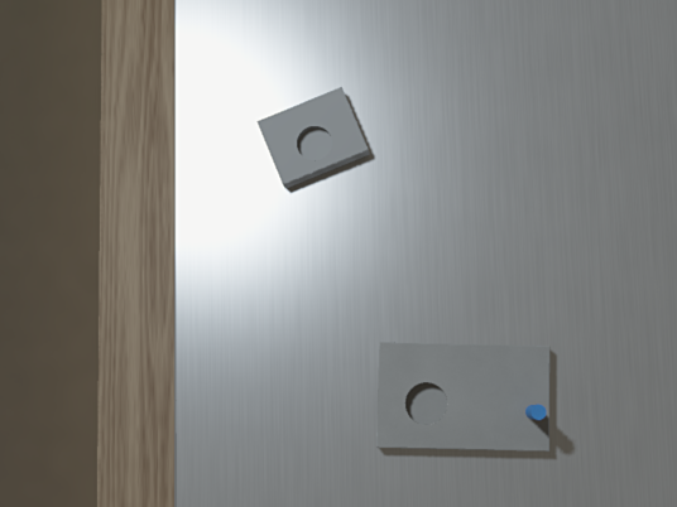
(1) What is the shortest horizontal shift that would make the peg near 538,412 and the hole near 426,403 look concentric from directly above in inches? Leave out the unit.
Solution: 2.7
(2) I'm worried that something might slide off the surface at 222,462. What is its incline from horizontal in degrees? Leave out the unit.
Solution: 0
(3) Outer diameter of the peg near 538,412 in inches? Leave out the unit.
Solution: 0.4
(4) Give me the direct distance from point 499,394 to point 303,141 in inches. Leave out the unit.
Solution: 8.3
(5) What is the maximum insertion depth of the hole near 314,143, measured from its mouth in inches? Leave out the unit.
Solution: 0.2
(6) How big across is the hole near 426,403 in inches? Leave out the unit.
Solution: 1.1
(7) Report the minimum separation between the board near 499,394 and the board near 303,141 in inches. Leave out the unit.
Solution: 4.7
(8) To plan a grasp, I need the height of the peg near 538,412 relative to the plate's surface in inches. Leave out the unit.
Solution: 1.4
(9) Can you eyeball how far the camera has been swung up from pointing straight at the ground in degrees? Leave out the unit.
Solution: 11
